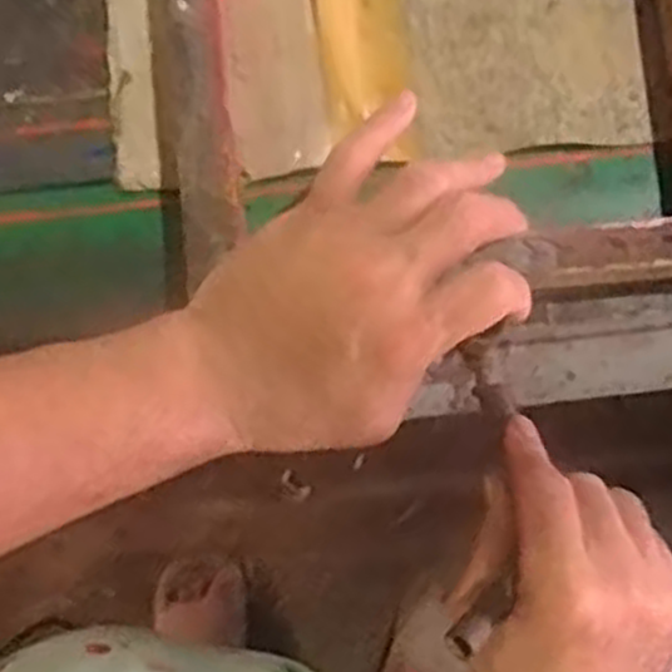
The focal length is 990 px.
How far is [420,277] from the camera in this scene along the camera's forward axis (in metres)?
0.41

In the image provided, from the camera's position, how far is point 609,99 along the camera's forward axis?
1.658 ft

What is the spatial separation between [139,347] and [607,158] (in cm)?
25.9

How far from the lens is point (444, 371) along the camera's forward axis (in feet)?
1.51

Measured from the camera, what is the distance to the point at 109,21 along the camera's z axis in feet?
1.74

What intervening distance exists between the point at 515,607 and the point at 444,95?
0.27 meters

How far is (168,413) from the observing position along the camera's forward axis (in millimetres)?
392

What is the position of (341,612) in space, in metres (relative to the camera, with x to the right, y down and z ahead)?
(0.011, 0.410, 1.436)

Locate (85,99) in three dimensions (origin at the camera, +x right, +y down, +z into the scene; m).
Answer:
(-0.125, -0.118, 0.523)

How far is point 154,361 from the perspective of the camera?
39.9 centimetres

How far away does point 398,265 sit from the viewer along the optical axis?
1.334 ft

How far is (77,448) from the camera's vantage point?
37.2 centimetres

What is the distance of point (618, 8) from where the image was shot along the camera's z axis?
0.51m

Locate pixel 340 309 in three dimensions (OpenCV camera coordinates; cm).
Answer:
(0.3, -1.0, 40.8)
